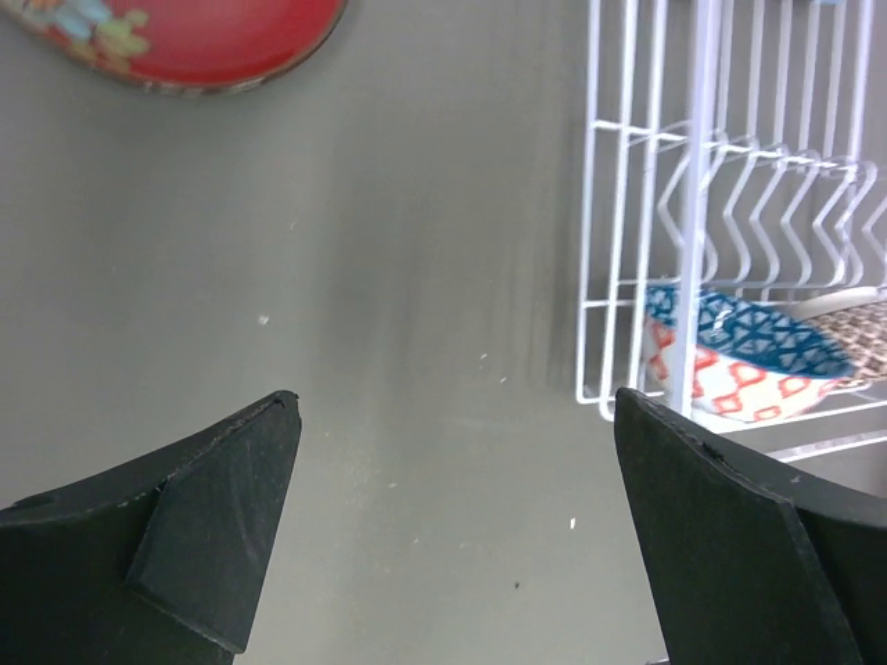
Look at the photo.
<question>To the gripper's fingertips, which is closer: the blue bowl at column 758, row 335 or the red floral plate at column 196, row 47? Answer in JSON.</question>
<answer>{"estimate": "red floral plate"}</answer>
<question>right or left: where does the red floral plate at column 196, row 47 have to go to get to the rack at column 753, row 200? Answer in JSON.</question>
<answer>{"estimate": "right"}</answer>
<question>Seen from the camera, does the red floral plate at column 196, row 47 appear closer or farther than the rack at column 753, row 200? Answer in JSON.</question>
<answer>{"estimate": "closer"}</answer>
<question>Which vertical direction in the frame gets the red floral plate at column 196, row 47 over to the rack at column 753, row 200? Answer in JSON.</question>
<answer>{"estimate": "down"}</answer>
